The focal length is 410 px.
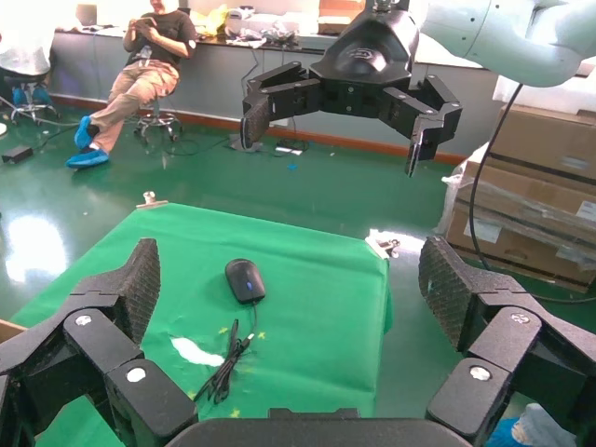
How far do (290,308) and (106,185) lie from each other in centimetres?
233.2

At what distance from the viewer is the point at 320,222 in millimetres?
2422

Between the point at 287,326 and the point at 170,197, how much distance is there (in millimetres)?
2065

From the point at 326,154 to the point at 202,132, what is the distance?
111.9 cm

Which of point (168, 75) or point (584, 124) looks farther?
point (168, 75)

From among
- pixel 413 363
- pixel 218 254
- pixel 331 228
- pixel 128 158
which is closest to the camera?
pixel 218 254

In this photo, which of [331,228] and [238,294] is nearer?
[238,294]

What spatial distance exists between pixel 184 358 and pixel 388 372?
114.9 cm

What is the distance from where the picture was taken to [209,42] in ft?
10.727

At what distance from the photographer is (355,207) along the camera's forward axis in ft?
8.483

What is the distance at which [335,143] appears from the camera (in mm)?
3447

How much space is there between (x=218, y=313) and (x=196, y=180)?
2.206 meters

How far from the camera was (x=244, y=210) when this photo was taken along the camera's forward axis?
2.477 m

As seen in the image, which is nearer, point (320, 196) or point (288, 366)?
point (288, 366)

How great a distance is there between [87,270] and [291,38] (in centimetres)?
281.2

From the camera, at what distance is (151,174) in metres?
2.786

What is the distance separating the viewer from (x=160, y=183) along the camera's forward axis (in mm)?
2693

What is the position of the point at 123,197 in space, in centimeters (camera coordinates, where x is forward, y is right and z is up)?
(250.0, -111.5, 16.3)

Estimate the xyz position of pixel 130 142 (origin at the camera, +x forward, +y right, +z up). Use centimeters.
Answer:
(323.8, -137.9, 66.4)

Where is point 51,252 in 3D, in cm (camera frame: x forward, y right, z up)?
(198.7, -127.4, -15.2)

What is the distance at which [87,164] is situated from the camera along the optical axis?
2.794 m

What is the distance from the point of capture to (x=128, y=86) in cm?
293.8

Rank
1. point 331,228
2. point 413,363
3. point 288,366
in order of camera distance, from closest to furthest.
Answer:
1. point 288,366
2. point 413,363
3. point 331,228
